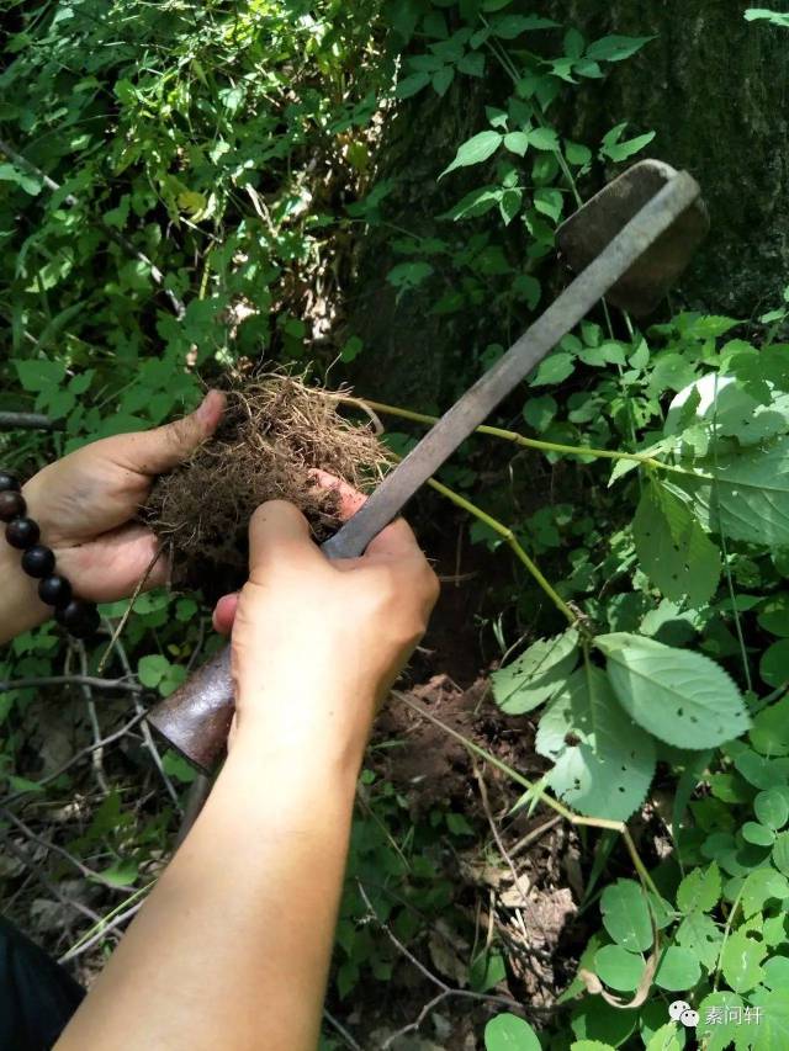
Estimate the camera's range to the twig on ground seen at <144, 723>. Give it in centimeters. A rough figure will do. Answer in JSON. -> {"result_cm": 78}
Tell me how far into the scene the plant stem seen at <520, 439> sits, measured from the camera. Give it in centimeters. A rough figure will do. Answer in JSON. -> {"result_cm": 57}
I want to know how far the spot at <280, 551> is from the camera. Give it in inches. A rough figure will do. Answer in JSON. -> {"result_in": 19}
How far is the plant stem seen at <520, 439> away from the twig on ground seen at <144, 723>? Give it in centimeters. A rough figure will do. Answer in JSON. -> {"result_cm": 37}
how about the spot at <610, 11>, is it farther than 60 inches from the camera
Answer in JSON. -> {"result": false}
